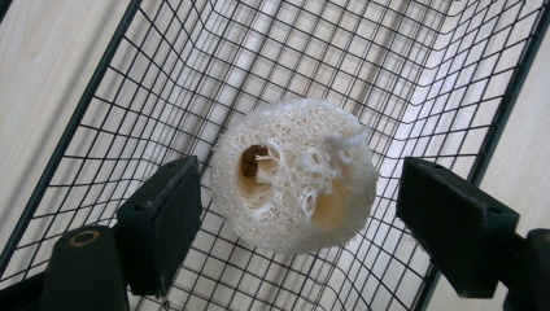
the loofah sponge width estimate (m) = 0.057
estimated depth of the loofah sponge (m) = 0.101
